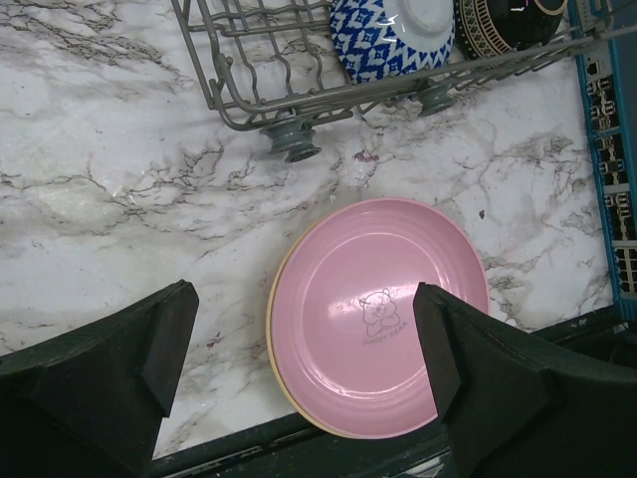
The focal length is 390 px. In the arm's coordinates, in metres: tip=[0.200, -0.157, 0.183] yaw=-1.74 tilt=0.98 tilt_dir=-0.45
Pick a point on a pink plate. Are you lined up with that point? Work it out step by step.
Pink plate: pixel (348, 363)
Going straight down, the gripper lands at: (228, 277)
Error right in the image ~ 0.101 m
Error up in the image ~ -0.074 m
Image right, in the arm's axes = (cos(yaw), sin(yaw)) = (cos(-1.74), sin(-1.74)) = (-0.168, -0.986)
Image up, in the arm's axes = (-sin(yaw), cos(yaw)) = (0.986, -0.168)
Move = error right * image right + error up * image up = 0.101 * (-0.168, -0.986) + (-0.074) * (0.986, -0.168) = (-0.090, -0.087) m
Target = tip + move = (0.200, -0.157) + (-0.090, -0.087) = (0.110, -0.244) m
Length of the move = sqrt((-0.090)**2 + (-0.087)**2) = 0.125 m
Lined up (within 0.02 m)? 0.125 >= 0.02, so no
